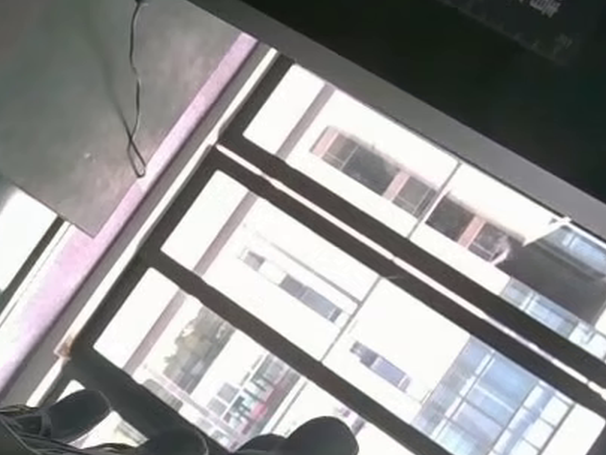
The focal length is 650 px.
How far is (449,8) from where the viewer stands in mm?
382

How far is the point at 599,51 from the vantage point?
0.373 m

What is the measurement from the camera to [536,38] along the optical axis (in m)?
0.376

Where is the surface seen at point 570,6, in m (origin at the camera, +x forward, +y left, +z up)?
(0.379, -0.137, 0.115)

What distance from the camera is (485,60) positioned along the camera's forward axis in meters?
0.374

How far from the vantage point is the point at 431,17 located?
0.381 metres

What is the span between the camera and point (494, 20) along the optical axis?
0.379m

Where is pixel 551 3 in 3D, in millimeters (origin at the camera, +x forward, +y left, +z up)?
(380, -128, 117)

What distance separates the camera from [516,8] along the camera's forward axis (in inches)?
14.96

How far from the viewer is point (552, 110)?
1.203 ft

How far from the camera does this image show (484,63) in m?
0.374
